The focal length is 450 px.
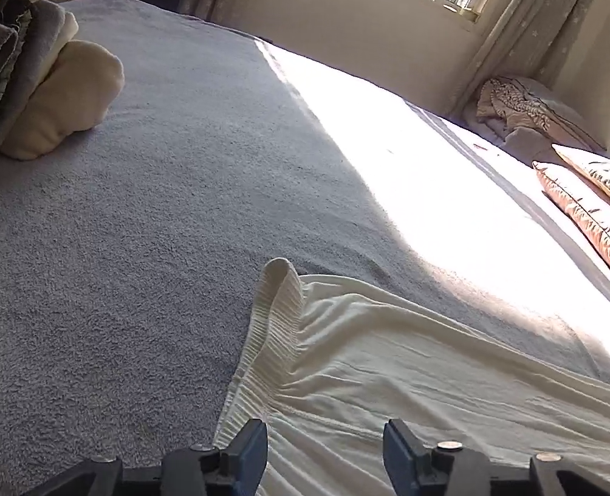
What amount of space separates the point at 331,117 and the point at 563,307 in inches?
21.75

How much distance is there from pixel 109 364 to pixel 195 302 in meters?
0.08

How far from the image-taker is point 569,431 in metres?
0.33

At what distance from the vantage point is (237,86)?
813 millimetres

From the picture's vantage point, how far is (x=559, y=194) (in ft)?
3.80

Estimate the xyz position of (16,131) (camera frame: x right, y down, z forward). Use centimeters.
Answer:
(-27.3, -12.1, 35.7)

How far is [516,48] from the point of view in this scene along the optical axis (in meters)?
2.16

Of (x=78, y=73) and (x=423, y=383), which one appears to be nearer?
(x=423, y=383)

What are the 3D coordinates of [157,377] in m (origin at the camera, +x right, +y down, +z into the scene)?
(-0.082, 0.069, 0.232)

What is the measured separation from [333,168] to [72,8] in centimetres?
101.7

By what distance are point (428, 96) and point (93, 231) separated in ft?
8.00

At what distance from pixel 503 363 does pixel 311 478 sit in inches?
9.60

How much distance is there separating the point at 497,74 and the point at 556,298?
2.10 metres

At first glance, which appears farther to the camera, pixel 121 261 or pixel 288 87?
pixel 288 87

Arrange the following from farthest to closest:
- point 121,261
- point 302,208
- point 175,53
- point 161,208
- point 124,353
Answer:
1. point 175,53
2. point 302,208
3. point 161,208
4. point 121,261
5. point 124,353

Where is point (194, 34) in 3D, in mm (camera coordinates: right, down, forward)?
(-316, -619, 1169)

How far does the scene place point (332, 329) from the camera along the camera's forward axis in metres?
0.31

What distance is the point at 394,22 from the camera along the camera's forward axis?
2.26 metres

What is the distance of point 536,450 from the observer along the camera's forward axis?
0.956ft

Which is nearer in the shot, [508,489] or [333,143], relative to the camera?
[508,489]

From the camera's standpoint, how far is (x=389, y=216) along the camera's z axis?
1.792 feet

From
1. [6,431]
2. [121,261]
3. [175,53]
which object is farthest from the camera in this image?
[175,53]

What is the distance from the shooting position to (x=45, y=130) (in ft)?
1.24
